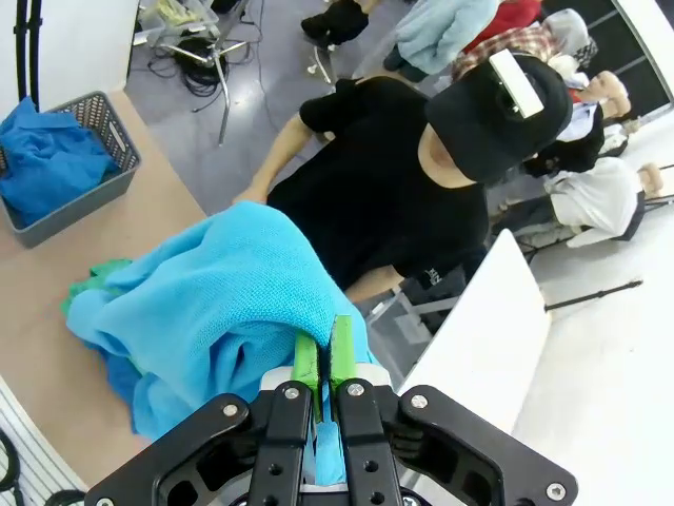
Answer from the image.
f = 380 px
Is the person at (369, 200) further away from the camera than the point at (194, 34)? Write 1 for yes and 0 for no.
0
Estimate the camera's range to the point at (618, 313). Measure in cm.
approximately 205.1 cm
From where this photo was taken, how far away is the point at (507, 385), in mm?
approximately 1402 mm
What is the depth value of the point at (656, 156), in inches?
approximately 127.8 in
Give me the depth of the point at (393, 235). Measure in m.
approximately 0.795 m
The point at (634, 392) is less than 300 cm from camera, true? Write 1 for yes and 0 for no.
1
